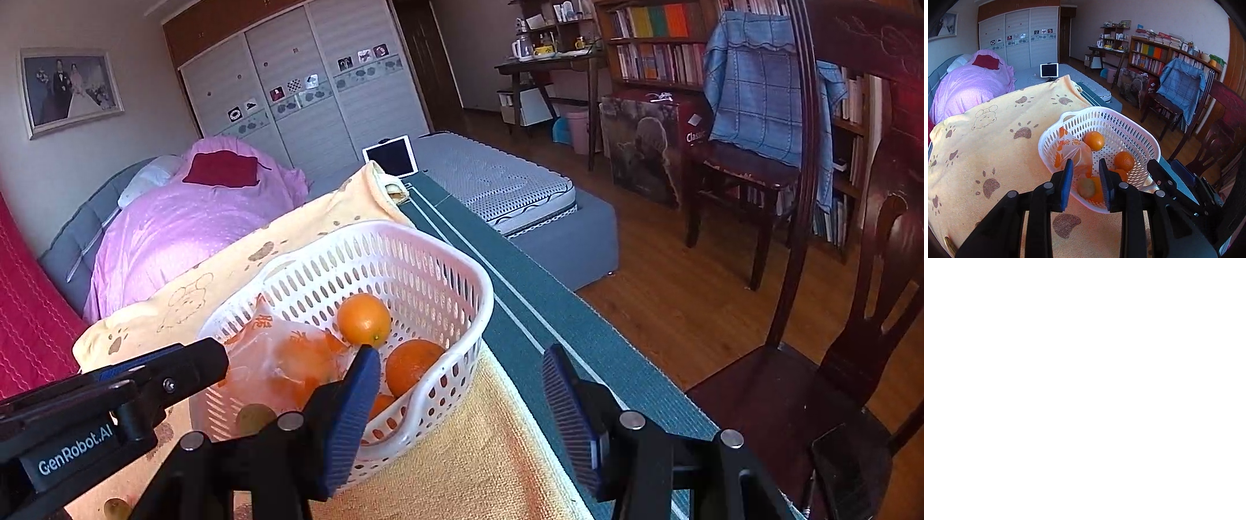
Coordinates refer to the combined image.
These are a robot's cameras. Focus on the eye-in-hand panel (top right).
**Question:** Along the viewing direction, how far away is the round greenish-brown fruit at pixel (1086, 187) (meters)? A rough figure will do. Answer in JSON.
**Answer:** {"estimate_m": 0.15}

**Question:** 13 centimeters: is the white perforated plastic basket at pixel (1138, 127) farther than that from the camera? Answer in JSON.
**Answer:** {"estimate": true}

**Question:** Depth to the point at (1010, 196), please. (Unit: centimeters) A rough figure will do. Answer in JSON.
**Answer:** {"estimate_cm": 6}

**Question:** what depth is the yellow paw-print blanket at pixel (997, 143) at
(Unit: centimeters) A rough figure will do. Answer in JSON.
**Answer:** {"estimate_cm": 23}

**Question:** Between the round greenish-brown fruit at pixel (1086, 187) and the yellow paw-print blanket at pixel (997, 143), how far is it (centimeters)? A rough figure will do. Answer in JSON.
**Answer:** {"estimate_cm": 23}

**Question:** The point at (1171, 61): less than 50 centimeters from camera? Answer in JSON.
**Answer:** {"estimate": false}

